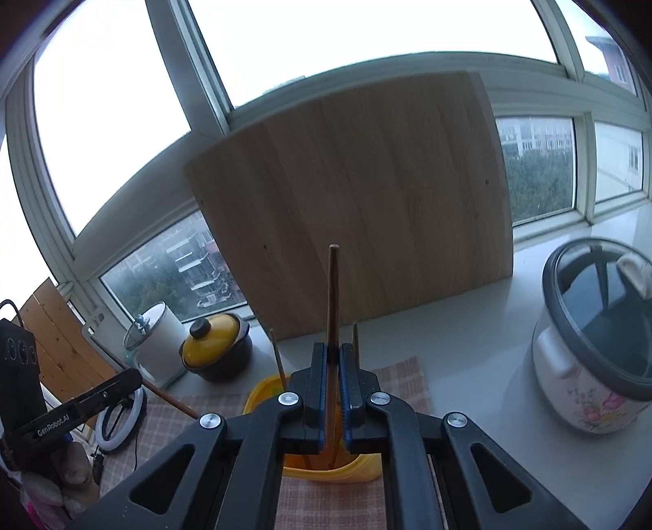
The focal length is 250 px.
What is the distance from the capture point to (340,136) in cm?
33.6

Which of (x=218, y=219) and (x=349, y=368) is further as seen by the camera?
(x=218, y=219)

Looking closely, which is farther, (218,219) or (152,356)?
(152,356)

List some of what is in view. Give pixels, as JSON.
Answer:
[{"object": "flowered rice cooker", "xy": [591, 359]}, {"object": "ring light", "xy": [118, 420]}]

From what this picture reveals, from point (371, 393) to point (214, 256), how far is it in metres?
0.599

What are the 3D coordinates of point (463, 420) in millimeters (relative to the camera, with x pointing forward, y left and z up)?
(62, -43, -43)

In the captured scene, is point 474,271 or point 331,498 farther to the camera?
point 474,271

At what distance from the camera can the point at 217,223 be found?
0.413m

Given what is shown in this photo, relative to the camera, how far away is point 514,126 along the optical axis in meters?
0.371

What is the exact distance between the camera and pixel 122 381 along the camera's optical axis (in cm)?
13.7

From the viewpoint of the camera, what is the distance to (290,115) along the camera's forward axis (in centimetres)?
32.2

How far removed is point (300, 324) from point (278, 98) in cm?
44.8

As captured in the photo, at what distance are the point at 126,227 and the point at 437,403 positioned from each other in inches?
28.72

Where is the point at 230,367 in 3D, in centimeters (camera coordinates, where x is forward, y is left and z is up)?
(45.6, 19.6, -16.8)

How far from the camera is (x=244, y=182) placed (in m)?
0.376

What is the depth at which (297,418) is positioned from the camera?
7.5 cm

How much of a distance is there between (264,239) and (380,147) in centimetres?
24.7

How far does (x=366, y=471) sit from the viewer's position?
0.201 metres
